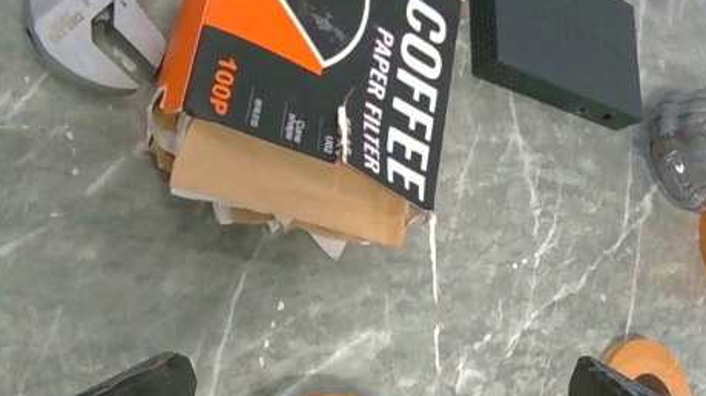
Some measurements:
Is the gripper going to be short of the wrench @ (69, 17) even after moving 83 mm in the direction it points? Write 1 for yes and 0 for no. 1
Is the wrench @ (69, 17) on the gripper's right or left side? Left
